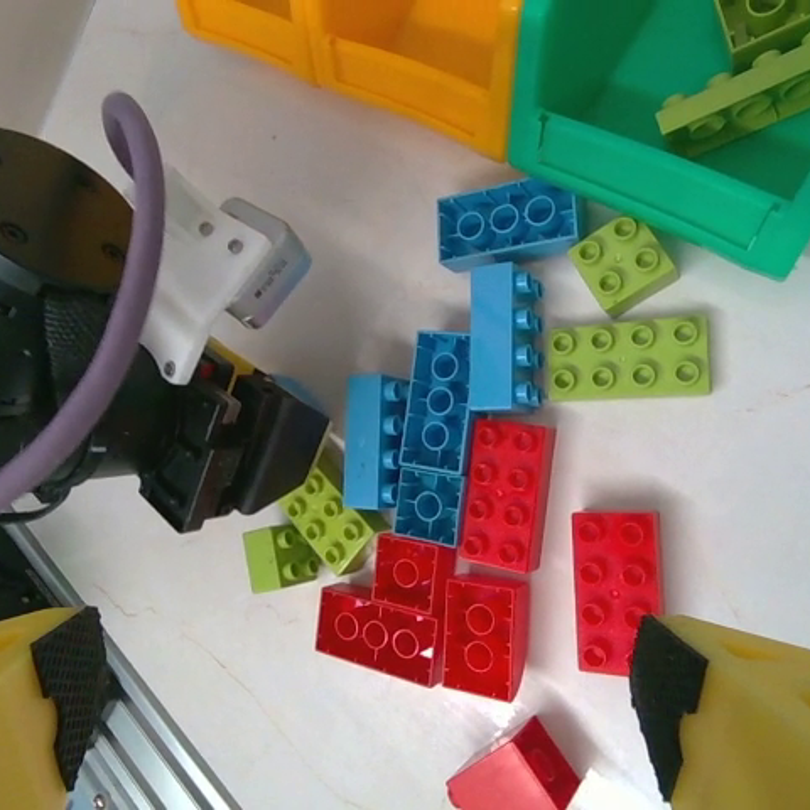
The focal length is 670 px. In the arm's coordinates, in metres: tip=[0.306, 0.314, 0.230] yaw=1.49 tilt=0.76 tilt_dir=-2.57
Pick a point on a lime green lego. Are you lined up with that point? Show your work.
Lime green lego: pixel (630, 358)
Spot straight below the gripper: (614, 539)
Offset right in the picture ≈ 0.008 m
Offset up in the picture ≈ 0.074 m
Picture right, in the arm's axes = (cos(yaw), sin(yaw)) = (cos(1.49), sin(1.49)) = (0.081, 0.997)
Picture up, in the arm's axes = (-sin(yaw), cos(yaw)) = (-0.997, 0.081)
Move = offset right × picture right + offset up × picture up = 0.008 × (0.081, 0.997) + 0.074 × (-0.997, 0.081) = (-0.073, 0.014) m
Target = tip + move = (0.306, 0.314) + (-0.073, 0.014) = (0.233, 0.328) m
Length of the move = √((-0.073)² + 0.014²) = 0.074 m
Lined up (within 0.02 m)? 0.074 ≥ 0.02, so no
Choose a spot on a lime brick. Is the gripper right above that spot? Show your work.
Lime brick: pixel (785, 85)
Spot straight below the gripper: (614, 539)
Offset right in the picture ≈ 0.068 m
Offset up in the picture ≈ 0.167 m
Picture right, in the arm's axes = (cos(yaw), sin(yaw)) = (cos(1.49), sin(1.49)) = (0.081, 0.997)
Picture up, in the arm's axes = (-sin(yaw), cos(yaw)) = (-0.997, 0.081)
Move = offset right × picture right + offset up × picture up = 0.068 × (0.081, 0.997) + 0.167 × (-0.997, 0.081) = (-0.161, 0.081) m
Target = tip + move = (0.306, 0.314) + (-0.161, 0.081) = (0.145, 0.395) m
Length of the move = √((-0.161)² + 0.081²) = 0.180 m
Lined up (within 0.02 m)? 0.180 ≥ 0.02, so no
